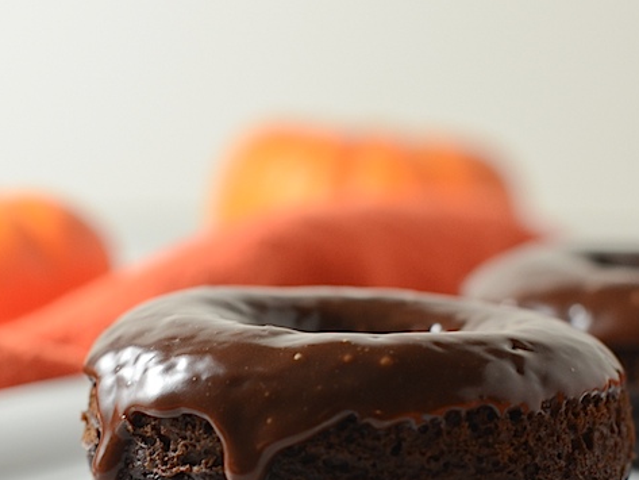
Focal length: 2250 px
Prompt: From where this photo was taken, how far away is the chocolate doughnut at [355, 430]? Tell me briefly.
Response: The camera is 32.0 cm from the chocolate doughnut at [355, 430].

